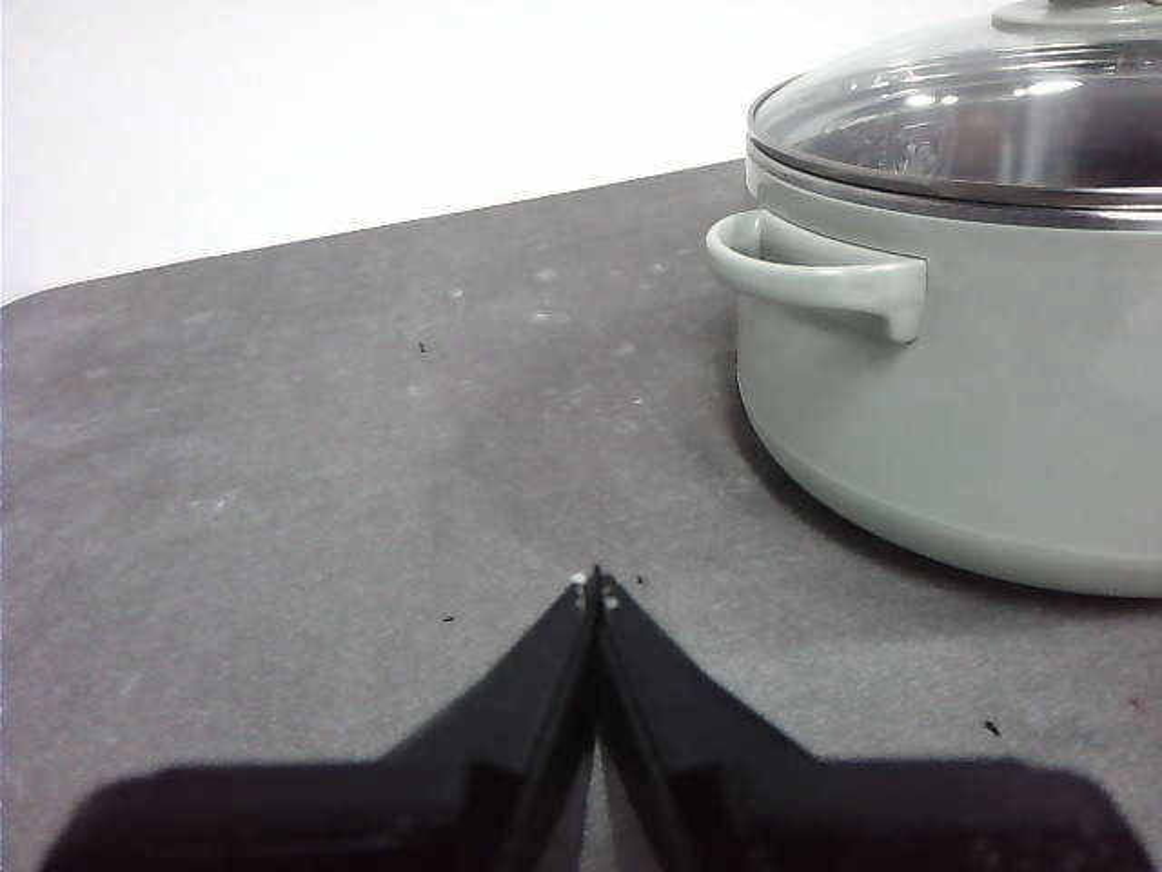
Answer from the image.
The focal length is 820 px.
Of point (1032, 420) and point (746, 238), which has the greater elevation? point (746, 238)
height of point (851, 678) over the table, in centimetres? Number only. 0.0
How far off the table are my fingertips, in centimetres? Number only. 12.1
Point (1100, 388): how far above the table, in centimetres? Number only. 9.2
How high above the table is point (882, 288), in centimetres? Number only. 11.7
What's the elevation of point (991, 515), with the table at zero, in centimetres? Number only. 4.5
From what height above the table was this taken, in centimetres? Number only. 21.4
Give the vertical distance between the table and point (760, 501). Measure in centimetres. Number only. 0.0
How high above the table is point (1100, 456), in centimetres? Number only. 7.2
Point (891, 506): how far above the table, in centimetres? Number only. 3.6
